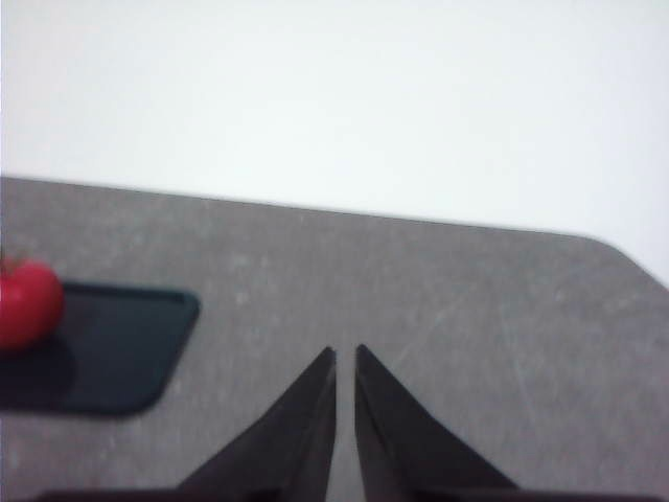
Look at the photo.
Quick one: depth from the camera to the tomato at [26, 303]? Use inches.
The depth is 13.7 in.

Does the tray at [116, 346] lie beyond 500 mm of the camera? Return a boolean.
false

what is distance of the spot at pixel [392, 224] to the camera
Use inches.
I'd estimate 28.7 in.

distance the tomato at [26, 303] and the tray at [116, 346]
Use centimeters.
It's about 7.5 cm.

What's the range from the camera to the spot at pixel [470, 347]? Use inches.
About 18.4 in.

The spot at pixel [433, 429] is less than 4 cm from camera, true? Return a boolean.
false

